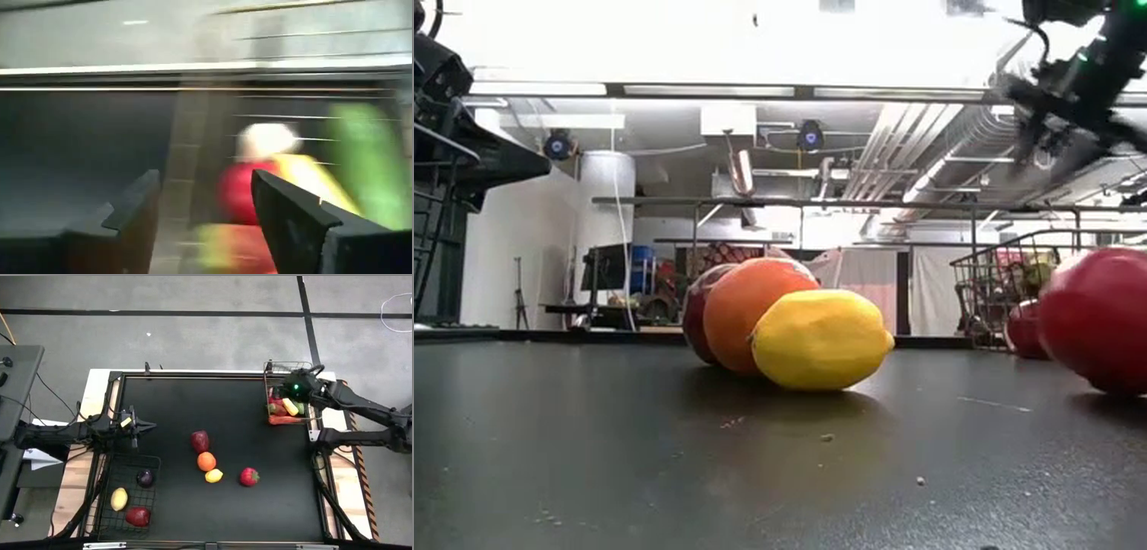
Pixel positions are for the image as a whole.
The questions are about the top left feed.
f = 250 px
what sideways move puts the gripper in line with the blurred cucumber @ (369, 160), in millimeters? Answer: Something like 171 millimeters right.
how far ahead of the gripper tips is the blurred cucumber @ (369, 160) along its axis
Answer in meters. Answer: The blurred cucumber @ (369, 160) is 0.12 meters ahead.
